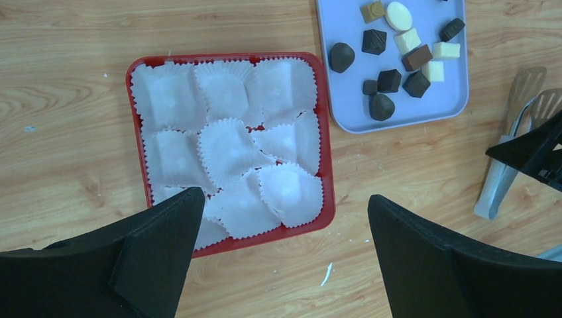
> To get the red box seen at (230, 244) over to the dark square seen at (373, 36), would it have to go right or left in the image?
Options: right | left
right
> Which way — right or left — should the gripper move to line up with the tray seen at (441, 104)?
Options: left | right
right
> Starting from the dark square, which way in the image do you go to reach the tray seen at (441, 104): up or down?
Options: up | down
down
